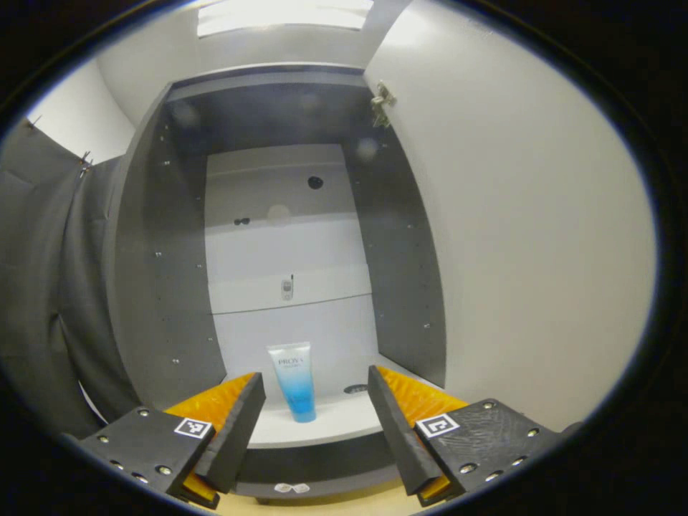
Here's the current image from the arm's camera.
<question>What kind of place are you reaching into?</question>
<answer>An open grey cabinet</answer>
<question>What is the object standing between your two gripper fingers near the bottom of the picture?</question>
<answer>It is a blue and white squeeze tube standing on its cap.</answer>
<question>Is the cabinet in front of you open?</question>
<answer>Yes, the cabinet is open and you can see inside it.</answer>
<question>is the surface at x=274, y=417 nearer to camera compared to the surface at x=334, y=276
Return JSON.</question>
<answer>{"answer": true}</answer>
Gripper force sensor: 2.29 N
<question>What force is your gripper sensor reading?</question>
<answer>My gripper force sensor is reading 2.29 N.</answer>
